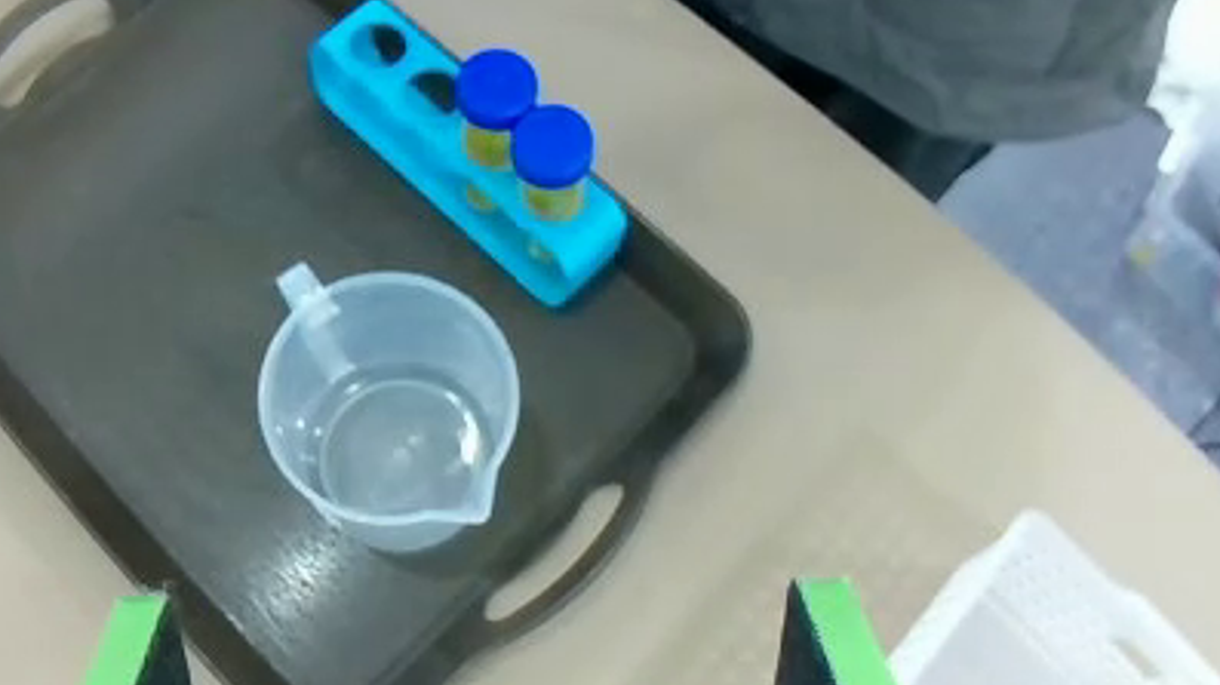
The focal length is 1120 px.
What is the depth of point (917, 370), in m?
0.529
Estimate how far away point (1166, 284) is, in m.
1.488
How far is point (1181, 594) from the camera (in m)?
0.485
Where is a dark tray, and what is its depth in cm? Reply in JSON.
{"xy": [87, 238], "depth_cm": 54.6}
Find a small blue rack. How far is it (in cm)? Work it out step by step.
Pixel: (382, 75)
Edges: (334, 27), (600, 269)
Span in the image = √((600 − 334)² + (269 − 27)²) = 360 px
True span ≈ 17.4 cm
Distance from the camera = focal length × true span ÷ span in the image = 1120 × 17.4 ÷ 360 = 54.1 cm
